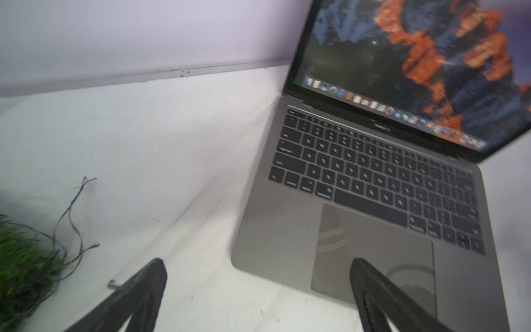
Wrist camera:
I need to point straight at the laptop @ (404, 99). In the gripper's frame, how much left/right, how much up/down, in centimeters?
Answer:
Right by 18.1cm and up by 4.9cm
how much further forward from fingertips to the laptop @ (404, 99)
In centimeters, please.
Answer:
18.1cm
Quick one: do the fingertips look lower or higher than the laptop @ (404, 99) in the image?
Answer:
Lower
